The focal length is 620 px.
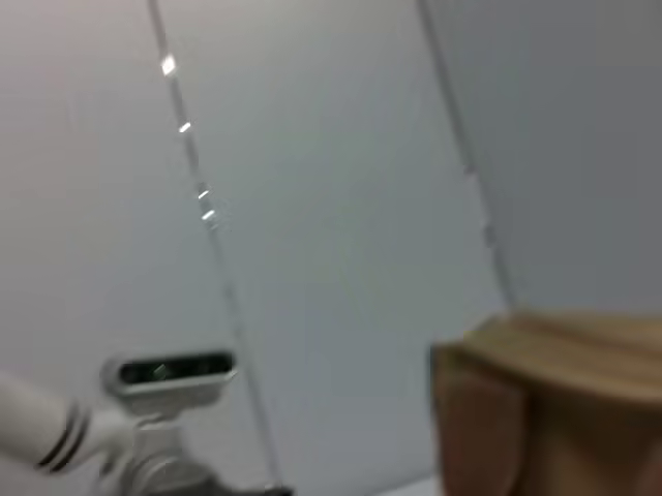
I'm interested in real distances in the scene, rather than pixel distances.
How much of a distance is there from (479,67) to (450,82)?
69 mm

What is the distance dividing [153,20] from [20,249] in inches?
14.52

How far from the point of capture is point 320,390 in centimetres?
89.3

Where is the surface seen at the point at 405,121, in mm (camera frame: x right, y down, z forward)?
(107, -203, 993)

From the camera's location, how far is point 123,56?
34.58 inches

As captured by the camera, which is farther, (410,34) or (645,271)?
(410,34)

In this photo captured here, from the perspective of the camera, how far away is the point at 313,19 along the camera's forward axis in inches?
38.27

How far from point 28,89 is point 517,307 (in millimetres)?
752

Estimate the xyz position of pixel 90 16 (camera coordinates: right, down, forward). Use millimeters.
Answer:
(-342, -323, 873)

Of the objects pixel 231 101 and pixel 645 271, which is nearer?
pixel 645 271

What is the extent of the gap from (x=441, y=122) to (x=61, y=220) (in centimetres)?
58.3

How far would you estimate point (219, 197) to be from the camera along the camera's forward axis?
0.890m

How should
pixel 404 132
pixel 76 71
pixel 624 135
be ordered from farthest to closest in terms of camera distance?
pixel 404 132 > pixel 76 71 > pixel 624 135

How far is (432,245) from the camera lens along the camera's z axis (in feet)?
3.198

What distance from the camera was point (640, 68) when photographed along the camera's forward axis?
704 millimetres

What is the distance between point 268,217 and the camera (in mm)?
906

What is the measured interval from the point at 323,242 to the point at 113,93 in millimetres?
357

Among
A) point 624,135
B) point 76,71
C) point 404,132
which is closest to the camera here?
point 624,135

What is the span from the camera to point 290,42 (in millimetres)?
955

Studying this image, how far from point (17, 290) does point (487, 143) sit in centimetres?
67.4

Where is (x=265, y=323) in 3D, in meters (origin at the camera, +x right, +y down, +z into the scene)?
(-0.103, 0.105, 0.884)

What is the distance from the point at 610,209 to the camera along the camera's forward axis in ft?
2.545
